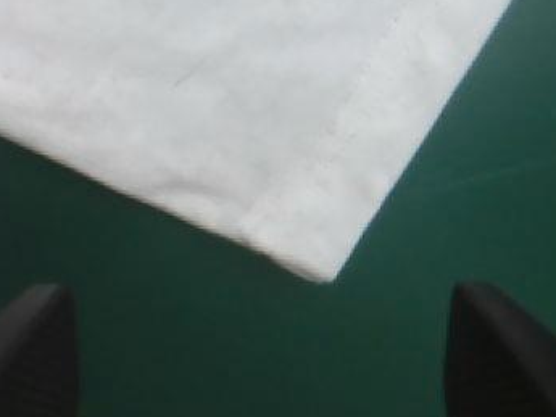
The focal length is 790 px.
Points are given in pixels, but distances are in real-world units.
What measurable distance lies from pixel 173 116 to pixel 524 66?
0.302 ft

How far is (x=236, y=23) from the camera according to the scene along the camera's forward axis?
192mm

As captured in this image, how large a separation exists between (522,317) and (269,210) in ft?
0.36

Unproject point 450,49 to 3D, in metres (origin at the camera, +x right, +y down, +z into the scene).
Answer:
(0.044, -0.041, 0.203)

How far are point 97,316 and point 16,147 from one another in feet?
0.16

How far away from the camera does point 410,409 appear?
23.3 centimetres

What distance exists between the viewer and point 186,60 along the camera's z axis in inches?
7.59

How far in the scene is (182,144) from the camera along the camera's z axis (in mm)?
200

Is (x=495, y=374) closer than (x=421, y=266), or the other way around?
(x=495, y=374)

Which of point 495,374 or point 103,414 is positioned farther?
point 103,414

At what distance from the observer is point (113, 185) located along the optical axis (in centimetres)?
19.9

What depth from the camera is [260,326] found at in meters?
0.22

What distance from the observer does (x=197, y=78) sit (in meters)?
0.20

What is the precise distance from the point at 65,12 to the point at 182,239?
6.4 centimetres

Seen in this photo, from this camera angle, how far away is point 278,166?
0.20m

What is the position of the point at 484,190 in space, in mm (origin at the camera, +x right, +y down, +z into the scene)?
(56, -5, 217)

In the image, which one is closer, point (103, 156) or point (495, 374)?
point (495, 374)

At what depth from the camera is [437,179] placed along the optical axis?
214mm

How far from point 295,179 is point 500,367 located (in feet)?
0.37

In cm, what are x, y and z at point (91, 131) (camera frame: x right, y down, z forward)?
(-4.6, -1.9, 19.4)
